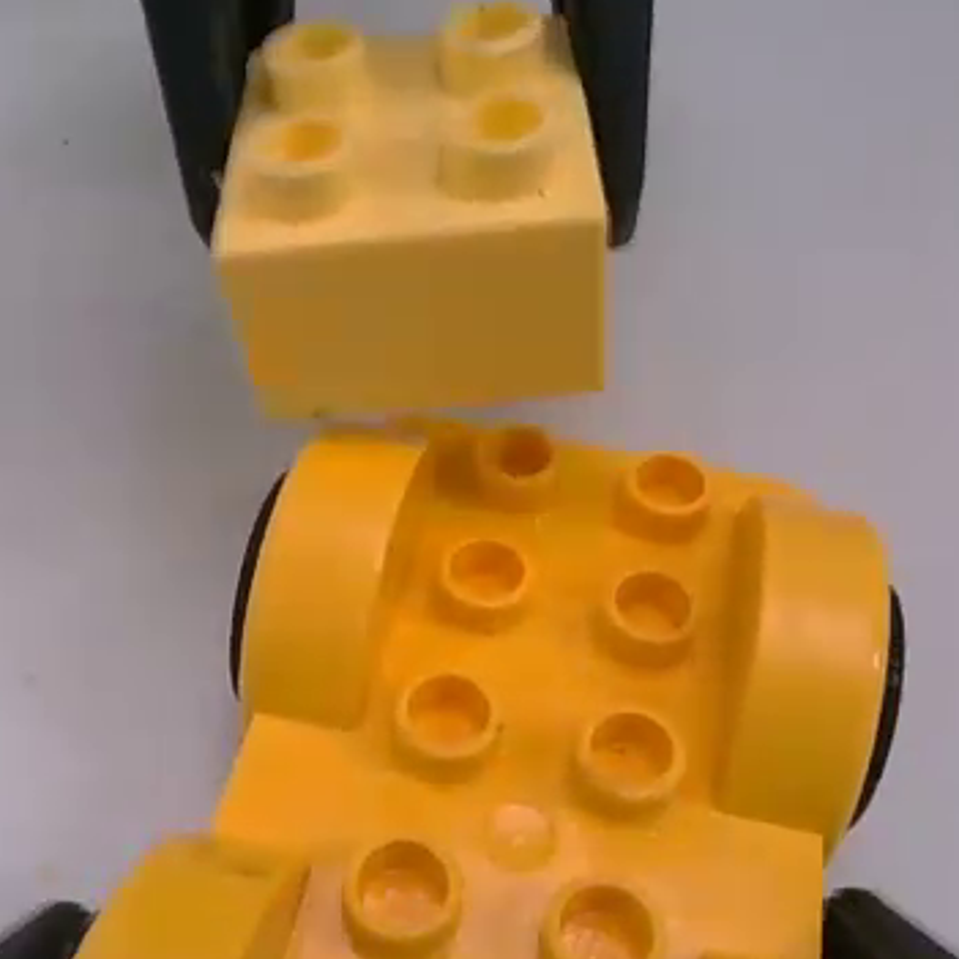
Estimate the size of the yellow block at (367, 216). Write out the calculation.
Actual size ≈ 3.2 cm
Endpoints: (214, 233), (603, 191)
Size in pixels = √((603 - 214)² + (233 - 191)²) = 391 px
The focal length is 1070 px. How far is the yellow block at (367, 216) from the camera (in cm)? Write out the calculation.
Distance = focal length · actual size / size in pixels = 1070 · 3.2 / 391 = 8.8 cm
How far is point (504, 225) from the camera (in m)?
0.086
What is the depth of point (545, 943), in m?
0.082
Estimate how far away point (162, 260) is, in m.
0.169
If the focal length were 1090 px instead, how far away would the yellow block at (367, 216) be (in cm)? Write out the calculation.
Distance = focal length · actual size / size in pixels = 1090 · 3.2 / 391 = 8.9 cm
